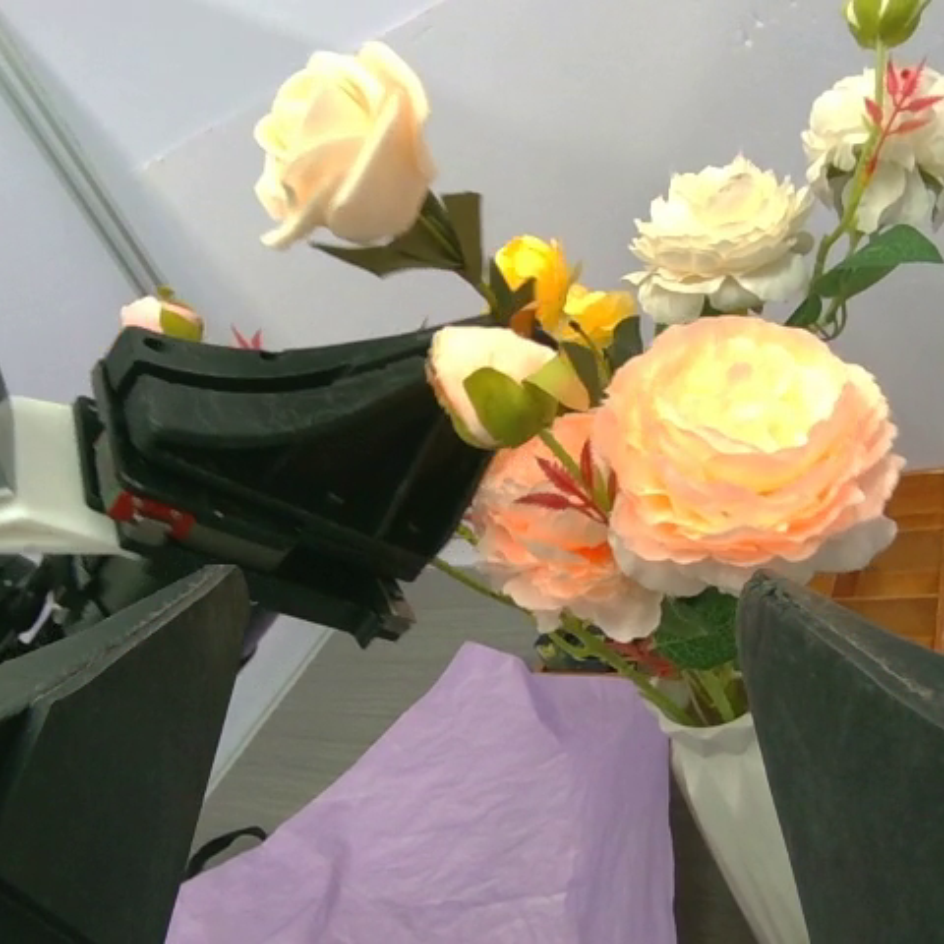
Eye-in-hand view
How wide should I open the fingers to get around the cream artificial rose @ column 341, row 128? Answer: 3.6 cm.
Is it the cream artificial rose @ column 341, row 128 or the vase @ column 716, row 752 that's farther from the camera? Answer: The vase.
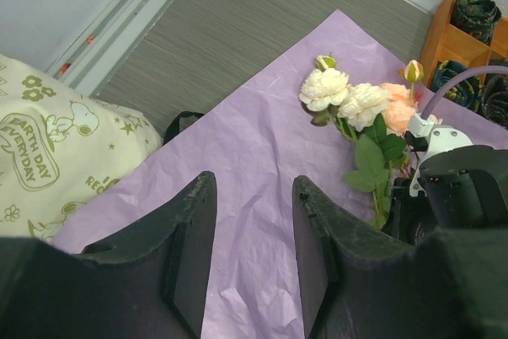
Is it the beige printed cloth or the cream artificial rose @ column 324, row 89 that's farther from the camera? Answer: The cream artificial rose.
